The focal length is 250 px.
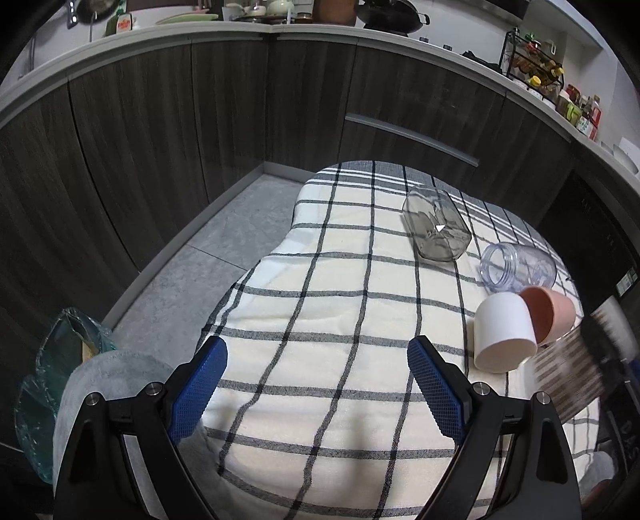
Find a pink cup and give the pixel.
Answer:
(550, 312)

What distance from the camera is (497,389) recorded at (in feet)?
0.592

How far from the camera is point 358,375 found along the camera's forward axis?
0.188 m

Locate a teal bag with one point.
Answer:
[60, 360]

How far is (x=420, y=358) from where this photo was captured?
96 millimetres

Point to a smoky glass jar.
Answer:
(438,230)

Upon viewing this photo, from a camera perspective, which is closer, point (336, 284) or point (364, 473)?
point (364, 473)

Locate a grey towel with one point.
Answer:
(104, 384)

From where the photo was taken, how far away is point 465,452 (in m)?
0.042

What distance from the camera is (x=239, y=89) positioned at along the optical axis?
28.53 inches

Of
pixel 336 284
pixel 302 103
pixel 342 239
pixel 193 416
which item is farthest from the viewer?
pixel 302 103

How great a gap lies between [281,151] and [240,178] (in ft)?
0.803

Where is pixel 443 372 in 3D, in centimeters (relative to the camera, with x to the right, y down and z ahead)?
(4.7, 3.8, 7.8)

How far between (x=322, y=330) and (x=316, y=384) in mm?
49

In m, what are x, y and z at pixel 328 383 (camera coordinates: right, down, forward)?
(0.009, 0.088, 0.181)

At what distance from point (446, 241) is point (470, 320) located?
0.309ft

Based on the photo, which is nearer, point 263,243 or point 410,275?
point 410,275

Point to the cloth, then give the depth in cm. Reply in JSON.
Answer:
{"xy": [340, 312], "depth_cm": 22.4}

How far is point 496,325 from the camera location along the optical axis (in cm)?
17.5

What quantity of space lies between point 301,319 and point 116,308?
747mm

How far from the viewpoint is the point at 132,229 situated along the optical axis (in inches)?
22.53

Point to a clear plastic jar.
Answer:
(516, 266)

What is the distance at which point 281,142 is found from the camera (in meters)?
1.058
